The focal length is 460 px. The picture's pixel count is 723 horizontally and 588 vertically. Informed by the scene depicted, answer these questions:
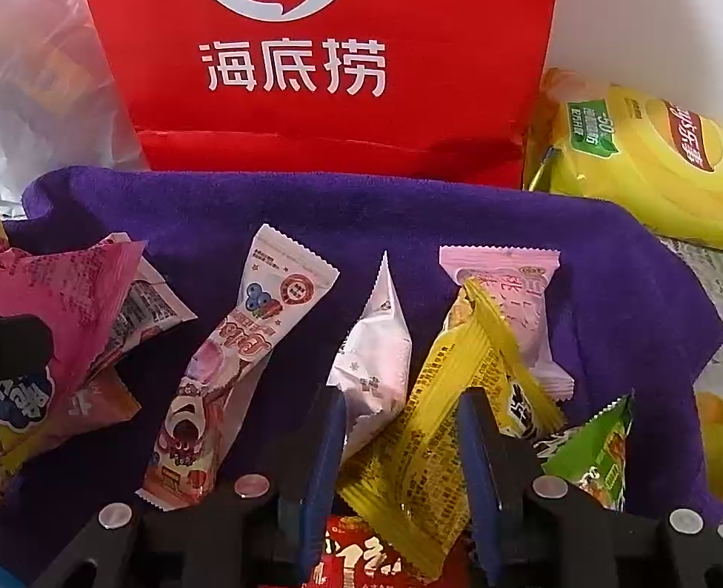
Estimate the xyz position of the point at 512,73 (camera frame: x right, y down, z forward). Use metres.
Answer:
(0.060, -0.090, 0.162)

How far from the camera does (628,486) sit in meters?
0.126

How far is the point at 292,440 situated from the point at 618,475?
0.095 metres

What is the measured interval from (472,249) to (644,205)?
0.105 metres

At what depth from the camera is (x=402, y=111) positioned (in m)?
0.190

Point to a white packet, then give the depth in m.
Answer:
[376, 359], 0.143 m

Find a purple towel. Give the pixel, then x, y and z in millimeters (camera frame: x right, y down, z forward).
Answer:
[543,241], at (85, -25, 200)

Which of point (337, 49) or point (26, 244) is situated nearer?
point (337, 49)

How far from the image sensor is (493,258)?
0.625 feet

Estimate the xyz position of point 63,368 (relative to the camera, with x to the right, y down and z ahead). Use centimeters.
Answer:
(-10.3, 2.6, 13.1)

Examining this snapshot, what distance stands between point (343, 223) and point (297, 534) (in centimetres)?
17.3

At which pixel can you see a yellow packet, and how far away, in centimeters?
(432,448), 12.3 centimeters

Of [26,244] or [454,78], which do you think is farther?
[26,244]

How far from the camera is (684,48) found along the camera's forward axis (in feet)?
0.738

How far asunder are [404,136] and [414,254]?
0.057 meters

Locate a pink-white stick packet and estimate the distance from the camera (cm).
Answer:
(239,352), 17.2 cm

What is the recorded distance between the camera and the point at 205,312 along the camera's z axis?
8.38 inches

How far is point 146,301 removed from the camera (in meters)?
0.188

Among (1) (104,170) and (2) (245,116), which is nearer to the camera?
(2) (245,116)

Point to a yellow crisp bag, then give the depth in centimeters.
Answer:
(654, 159), 20.6 centimeters

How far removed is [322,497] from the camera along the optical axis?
0.082m

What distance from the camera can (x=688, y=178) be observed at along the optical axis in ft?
0.667
